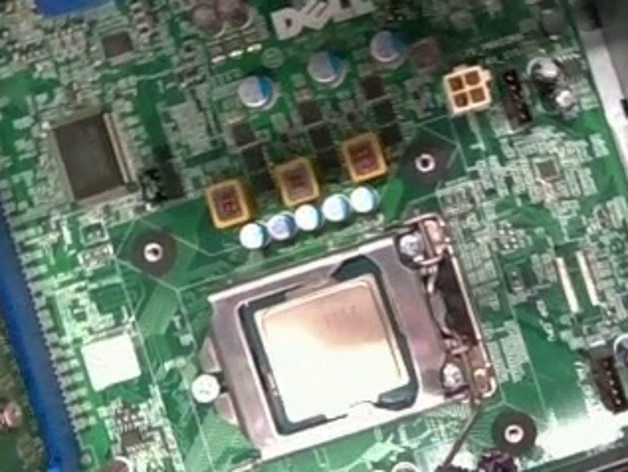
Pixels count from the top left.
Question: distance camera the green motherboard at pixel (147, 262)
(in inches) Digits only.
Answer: 8.5

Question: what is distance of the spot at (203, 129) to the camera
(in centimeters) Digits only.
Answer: 21.1

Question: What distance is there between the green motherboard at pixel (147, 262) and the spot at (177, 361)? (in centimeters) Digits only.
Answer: 2.7

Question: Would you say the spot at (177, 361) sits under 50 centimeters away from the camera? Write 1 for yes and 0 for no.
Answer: 1

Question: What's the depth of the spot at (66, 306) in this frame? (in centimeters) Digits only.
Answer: 21.9

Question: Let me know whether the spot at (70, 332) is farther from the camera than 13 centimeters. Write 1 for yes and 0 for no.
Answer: 1

